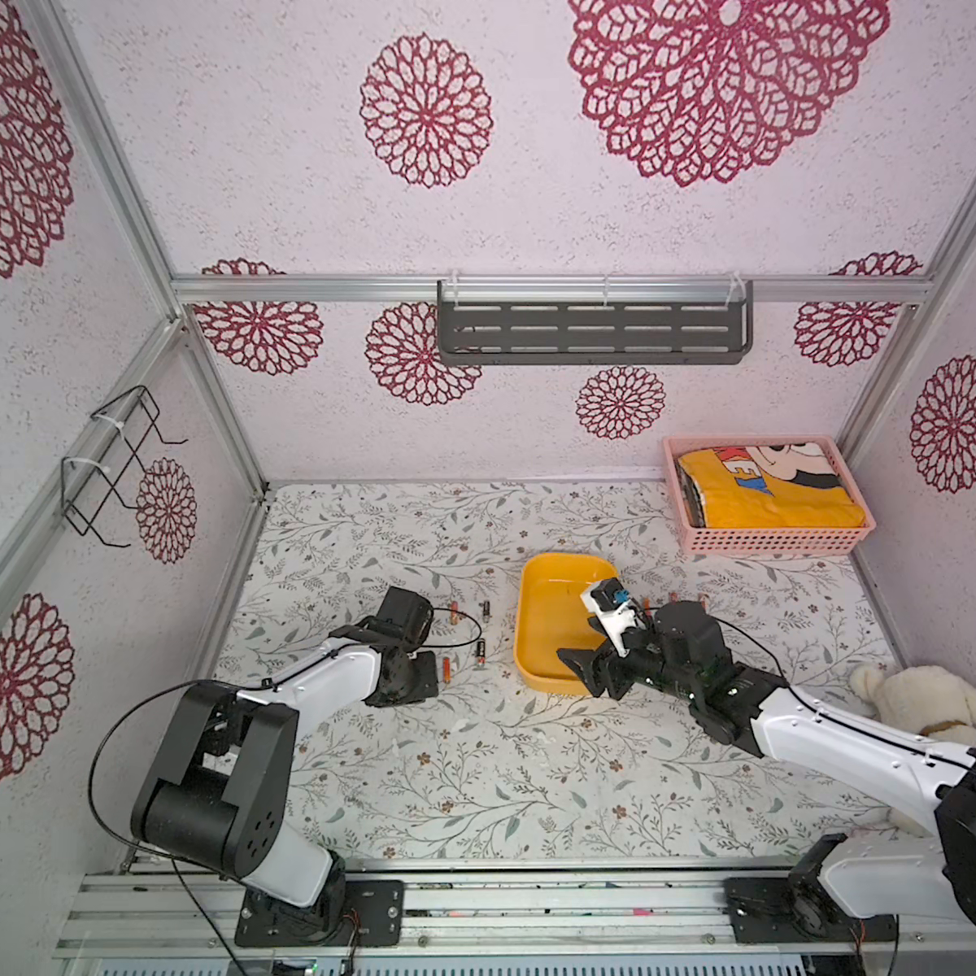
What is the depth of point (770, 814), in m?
0.836
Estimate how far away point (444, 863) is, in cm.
80.6
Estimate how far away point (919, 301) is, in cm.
96.7
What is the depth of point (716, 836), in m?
0.817
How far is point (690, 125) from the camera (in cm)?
80.0
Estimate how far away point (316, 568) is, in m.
1.109
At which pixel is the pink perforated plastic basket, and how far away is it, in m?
(734, 495), 1.090 m
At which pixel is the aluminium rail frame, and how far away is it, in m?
(359, 919), 0.748 m
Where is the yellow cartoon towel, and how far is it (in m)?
(772, 485), 1.138 m
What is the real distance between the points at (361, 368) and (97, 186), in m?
0.426
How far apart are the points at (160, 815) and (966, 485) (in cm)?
110.1
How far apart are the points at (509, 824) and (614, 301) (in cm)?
79.0
